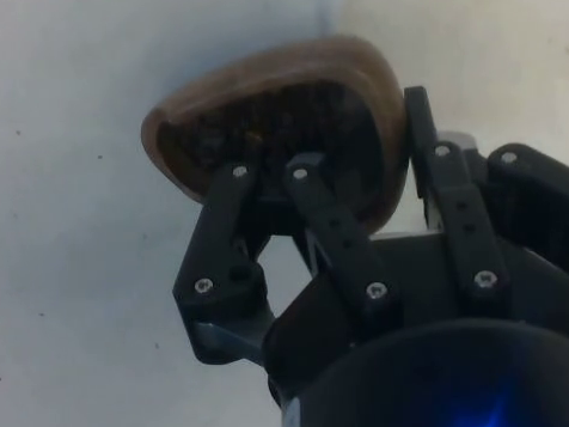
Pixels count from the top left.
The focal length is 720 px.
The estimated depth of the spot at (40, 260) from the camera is three hundred ninety-six millimetres.
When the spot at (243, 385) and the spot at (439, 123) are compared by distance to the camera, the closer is the spot at (439, 123).
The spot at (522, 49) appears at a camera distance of three hundred nine millimetres.
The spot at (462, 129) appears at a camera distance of three hundred thirty-six millimetres.
